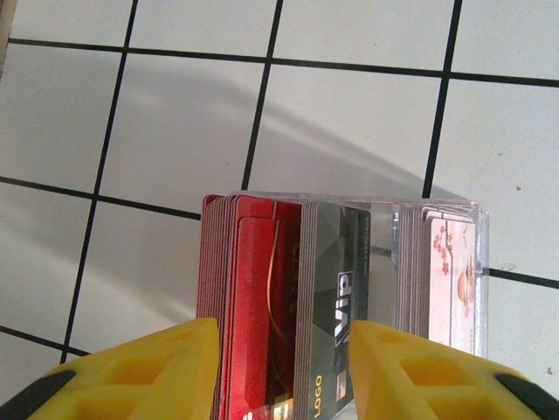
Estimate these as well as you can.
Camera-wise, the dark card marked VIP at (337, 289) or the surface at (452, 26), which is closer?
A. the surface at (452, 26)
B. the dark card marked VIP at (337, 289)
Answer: B
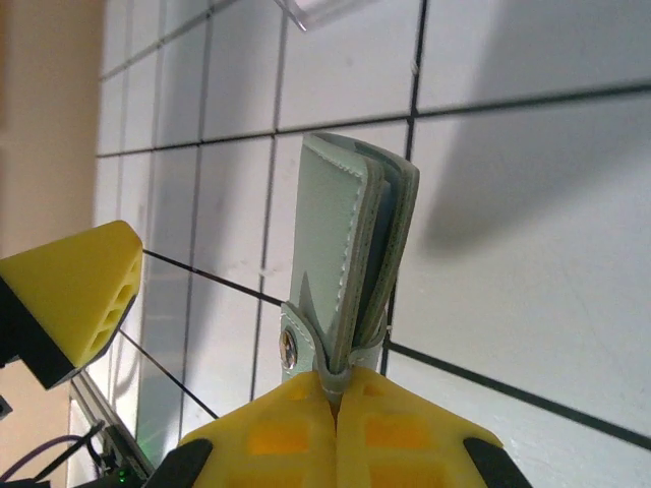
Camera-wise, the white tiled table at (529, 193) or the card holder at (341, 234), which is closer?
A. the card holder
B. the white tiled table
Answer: A
